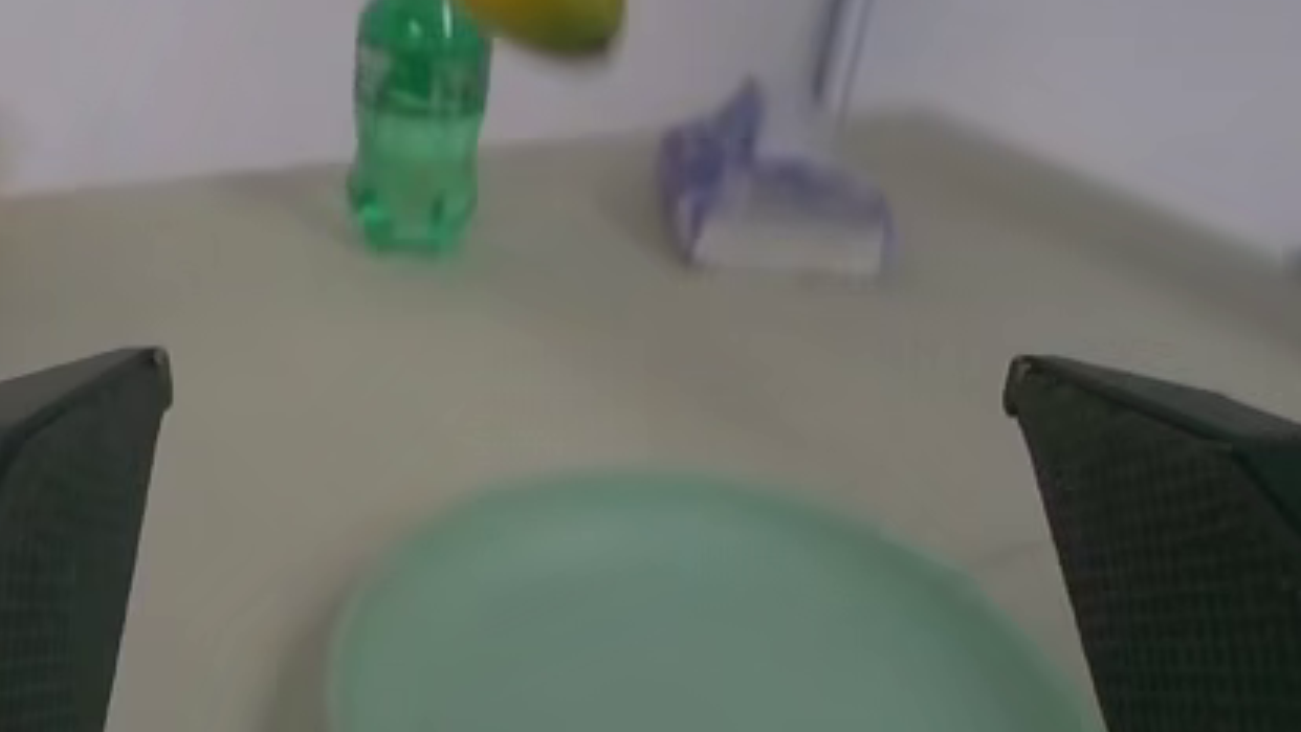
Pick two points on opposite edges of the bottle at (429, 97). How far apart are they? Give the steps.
True span ≈ 6.0 cm
Endpoints: (356, 93), (484, 101)
Apparent span = √((484 - 356)² + (101 - 93)²) = 128 px
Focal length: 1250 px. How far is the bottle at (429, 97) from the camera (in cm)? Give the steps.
Distance = focal length × true span / apparent span = 1250 × 6.0 / 128 = 58.6 cm
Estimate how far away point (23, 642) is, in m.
0.073
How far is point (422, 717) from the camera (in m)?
0.316
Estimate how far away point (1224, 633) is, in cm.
7.5
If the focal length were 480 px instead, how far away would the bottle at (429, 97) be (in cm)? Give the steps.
Distance = focal length × true span / apparent span = 480 × 6.0 / 128 = 22.5 cm
